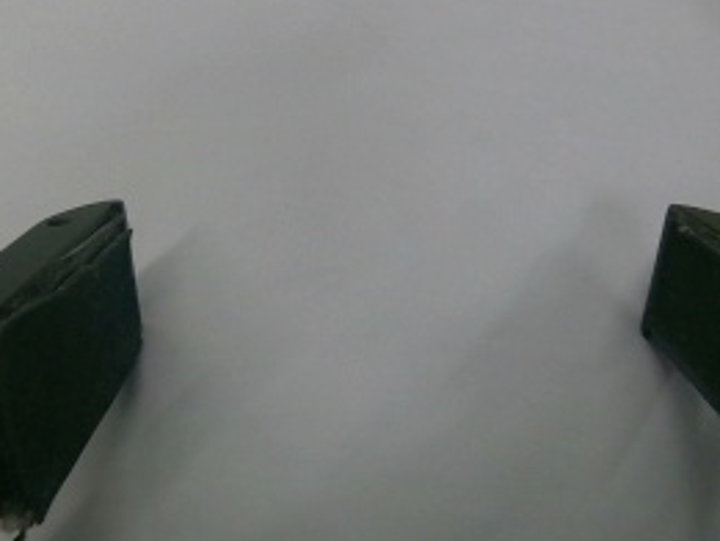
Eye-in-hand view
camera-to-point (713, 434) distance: 8.5 centimeters
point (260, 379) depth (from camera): 8.6 centimeters
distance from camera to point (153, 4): 11.3 centimeters
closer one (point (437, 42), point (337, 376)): point (337, 376)
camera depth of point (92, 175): 9.8 centimeters
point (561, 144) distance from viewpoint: 10.2 centimeters
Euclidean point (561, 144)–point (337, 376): 5.5 centimeters
